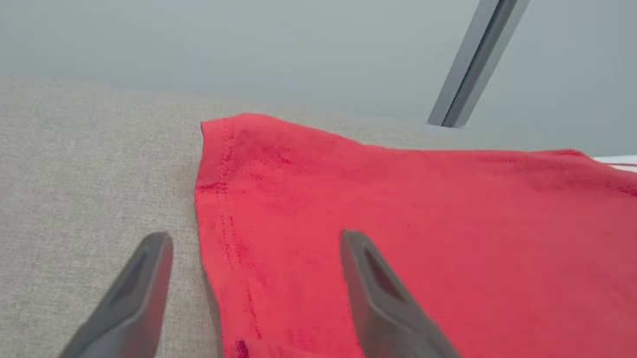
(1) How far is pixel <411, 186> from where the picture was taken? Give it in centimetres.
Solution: 27.7
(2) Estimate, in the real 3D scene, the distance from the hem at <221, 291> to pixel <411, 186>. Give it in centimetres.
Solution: 15.3
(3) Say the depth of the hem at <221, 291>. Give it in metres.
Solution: 0.166
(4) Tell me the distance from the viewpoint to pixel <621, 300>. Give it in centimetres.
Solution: 23.6
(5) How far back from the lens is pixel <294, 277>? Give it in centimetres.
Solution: 18.7
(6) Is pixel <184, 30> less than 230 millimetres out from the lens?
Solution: no
